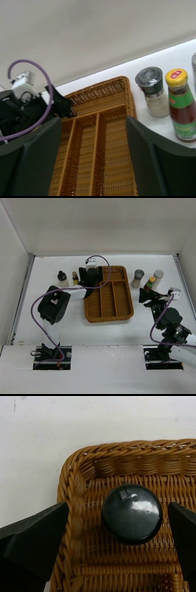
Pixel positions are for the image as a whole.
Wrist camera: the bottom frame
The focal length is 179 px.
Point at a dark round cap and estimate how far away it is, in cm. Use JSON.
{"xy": [131, 514], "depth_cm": 11.6}
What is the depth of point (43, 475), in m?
0.243
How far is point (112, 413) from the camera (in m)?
0.280
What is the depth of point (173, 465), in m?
0.218
